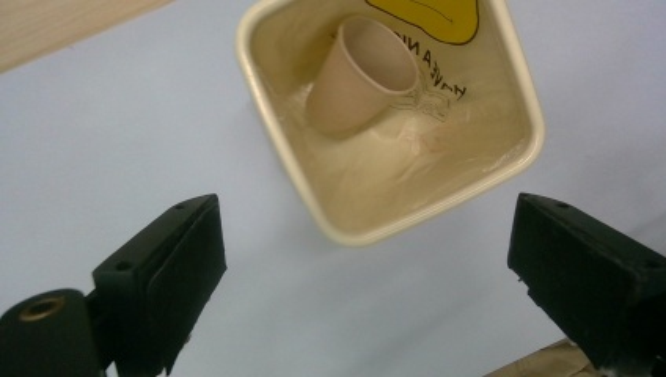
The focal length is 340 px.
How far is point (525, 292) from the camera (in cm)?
38.1
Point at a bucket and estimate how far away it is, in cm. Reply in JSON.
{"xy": [346, 225], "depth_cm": 22.1}
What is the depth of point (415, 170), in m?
0.323
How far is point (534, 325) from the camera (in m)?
0.387
